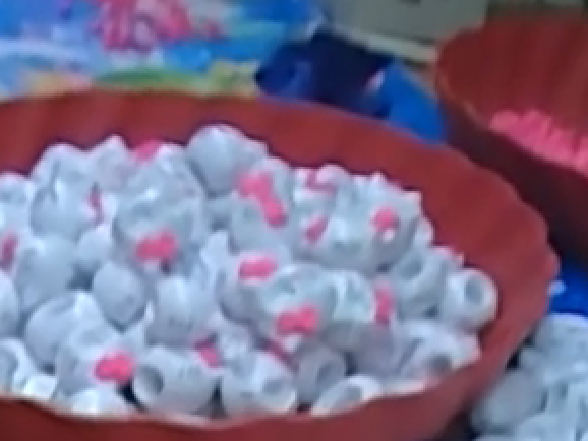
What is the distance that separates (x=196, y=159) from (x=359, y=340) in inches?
4.05

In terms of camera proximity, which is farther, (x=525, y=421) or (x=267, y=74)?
(x=267, y=74)

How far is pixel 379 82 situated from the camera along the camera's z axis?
722mm

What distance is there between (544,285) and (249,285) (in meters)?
0.110

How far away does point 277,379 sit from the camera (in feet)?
1.297

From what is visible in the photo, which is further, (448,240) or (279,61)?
(279,61)

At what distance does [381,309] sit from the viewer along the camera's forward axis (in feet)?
1.370

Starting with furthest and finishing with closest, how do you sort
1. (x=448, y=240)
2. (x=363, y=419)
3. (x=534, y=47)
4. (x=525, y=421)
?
(x=534, y=47), (x=448, y=240), (x=525, y=421), (x=363, y=419)

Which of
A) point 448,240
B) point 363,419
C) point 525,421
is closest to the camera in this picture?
point 363,419

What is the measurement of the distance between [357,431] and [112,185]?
163 millimetres

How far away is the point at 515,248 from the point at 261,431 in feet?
0.576

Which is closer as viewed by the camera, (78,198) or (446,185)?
(78,198)

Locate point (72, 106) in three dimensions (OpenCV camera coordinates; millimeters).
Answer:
(-84, -43, 532)

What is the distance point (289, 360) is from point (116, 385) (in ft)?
0.165

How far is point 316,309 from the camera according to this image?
39.8cm

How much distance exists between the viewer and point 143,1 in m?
0.813

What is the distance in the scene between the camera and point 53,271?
0.438 meters

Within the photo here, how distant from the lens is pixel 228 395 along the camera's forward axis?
1.300ft

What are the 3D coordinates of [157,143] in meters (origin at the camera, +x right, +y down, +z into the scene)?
(-0.053, -0.030, 0.544)

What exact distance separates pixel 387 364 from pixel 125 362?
79 millimetres

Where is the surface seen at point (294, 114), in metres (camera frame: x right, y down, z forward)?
(0.000, -0.039, 0.525)

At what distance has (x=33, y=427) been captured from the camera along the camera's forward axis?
1.192 ft

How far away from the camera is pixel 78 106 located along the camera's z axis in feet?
1.748
